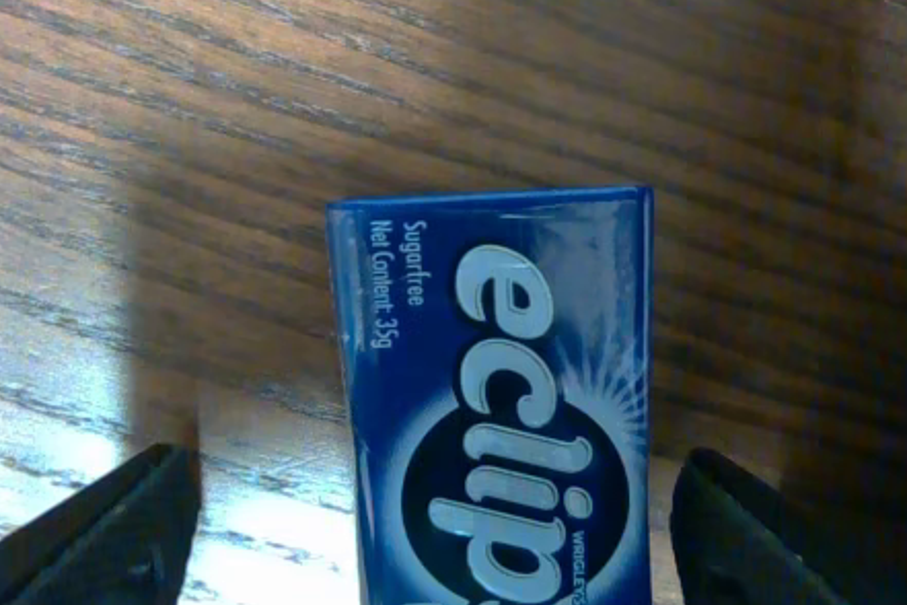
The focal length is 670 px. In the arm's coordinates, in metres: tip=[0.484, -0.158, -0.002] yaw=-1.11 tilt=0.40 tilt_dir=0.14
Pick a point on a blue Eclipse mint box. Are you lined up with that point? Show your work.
Blue Eclipse mint box: pixel (494, 282)
Spot straight below the gripper: (422, 483)
Error right in the picture ~ 0.005 m
Error up in the picture ~ 0.031 m
Picture right, in the arm's axes = (cos(yaw), sin(yaw)) = (cos(-1.11), sin(-1.11)) = (0.445, -0.896)
Picture up, in the arm's axes = (-sin(yaw), cos(yaw)) = (0.896, 0.445)
Move = error right * picture right + error up * picture up = 0.005 * (0.445, -0.896) + 0.031 * (0.896, 0.445) = (0.030, 0.009) m
Target = tip + move = (0.484, -0.158) + (0.030, 0.009) = (0.514, -0.149) m
Length of the move = sqrt(0.030**2 + 0.009**2) = 0.031 m
Lined up (within 0.02 m)? 0.031 >= 0.02, so no
